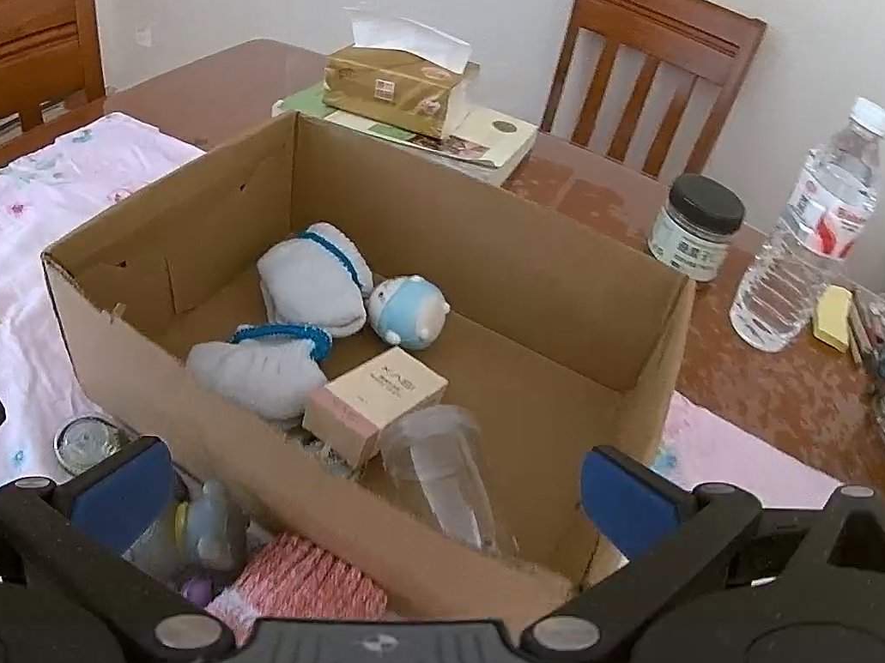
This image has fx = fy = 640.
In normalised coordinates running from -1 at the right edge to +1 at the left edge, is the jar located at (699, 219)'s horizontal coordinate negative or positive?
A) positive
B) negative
B
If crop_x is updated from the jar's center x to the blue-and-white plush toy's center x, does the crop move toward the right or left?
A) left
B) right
A
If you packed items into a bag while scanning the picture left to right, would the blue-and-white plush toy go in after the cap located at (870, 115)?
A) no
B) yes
A
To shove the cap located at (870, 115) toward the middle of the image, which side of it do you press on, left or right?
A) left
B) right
B
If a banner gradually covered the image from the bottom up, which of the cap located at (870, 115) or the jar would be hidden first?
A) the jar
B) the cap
A
